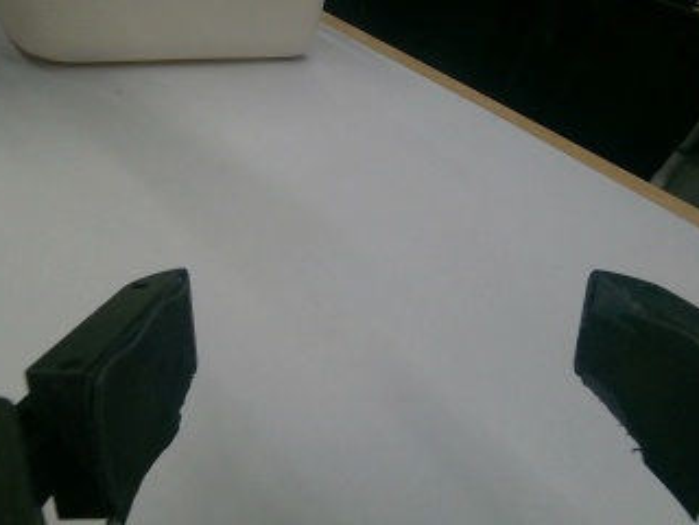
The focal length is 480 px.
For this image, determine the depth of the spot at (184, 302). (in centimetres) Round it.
9 cm.
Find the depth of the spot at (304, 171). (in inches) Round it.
11 in.
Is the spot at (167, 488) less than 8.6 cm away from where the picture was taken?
No.
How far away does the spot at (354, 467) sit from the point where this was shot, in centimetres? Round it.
16 cm.
